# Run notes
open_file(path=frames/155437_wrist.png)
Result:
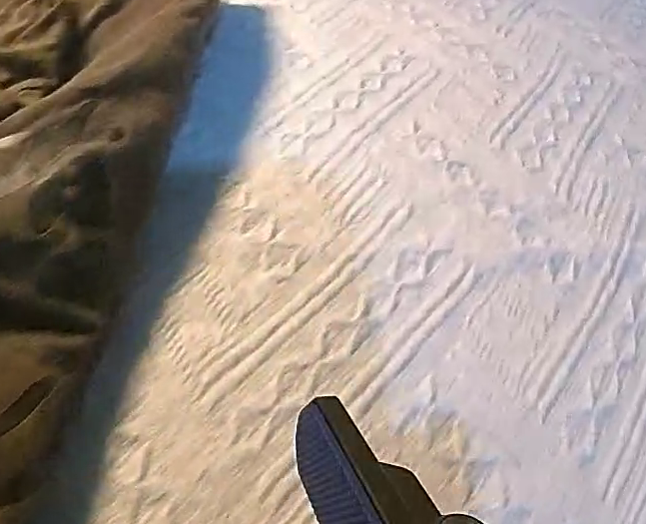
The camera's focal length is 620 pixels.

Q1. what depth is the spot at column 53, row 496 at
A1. 14 cm

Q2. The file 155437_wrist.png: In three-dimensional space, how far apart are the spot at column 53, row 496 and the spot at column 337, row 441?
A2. 8 cm

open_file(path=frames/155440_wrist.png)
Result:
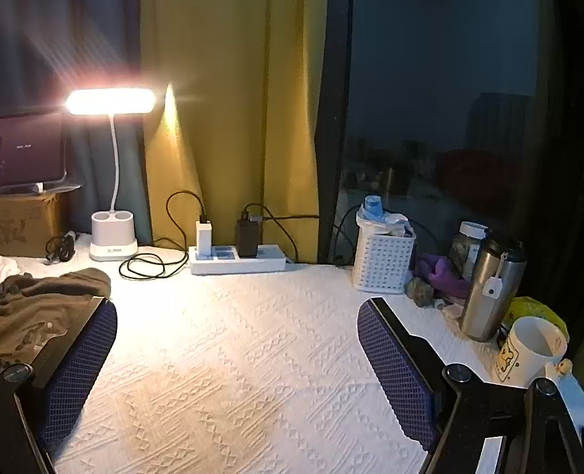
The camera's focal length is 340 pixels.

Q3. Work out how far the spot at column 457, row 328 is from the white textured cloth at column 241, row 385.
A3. 36 cm

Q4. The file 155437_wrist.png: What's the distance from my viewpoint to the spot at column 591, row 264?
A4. 20 cm

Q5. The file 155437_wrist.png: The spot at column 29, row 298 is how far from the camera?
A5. 15 cm

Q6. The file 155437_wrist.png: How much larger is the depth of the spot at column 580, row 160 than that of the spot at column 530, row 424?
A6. 7 cm

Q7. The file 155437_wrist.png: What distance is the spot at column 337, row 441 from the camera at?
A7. 10 cm

